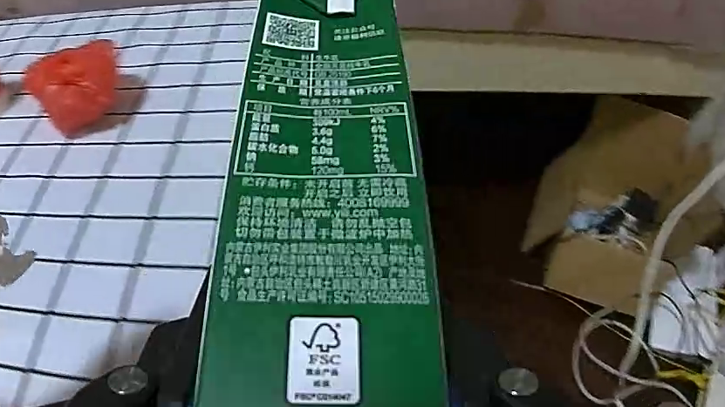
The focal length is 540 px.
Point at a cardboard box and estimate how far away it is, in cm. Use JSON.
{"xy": [320, 369], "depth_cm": 7.4}
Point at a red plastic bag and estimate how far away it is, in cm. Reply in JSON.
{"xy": [73, 82], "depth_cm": 38.6}
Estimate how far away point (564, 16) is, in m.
0.670
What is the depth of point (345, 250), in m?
0.088
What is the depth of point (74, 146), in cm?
38.3
